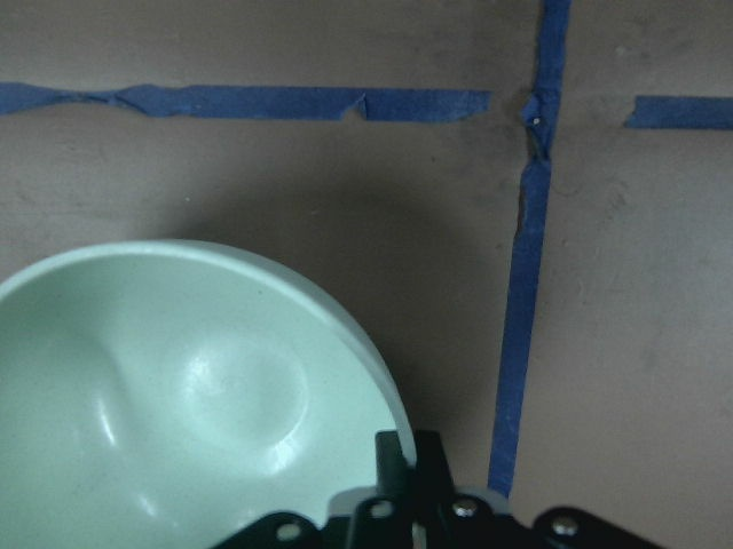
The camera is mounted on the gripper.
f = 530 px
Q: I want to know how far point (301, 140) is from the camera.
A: About 17.1 centimetres.
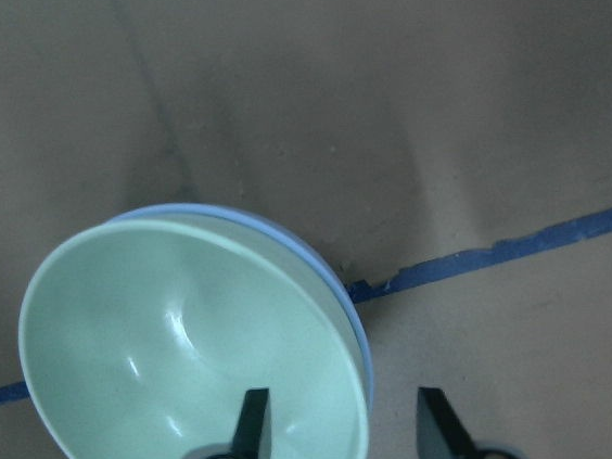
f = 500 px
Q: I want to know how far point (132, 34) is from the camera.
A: About 21.7 centimetres.
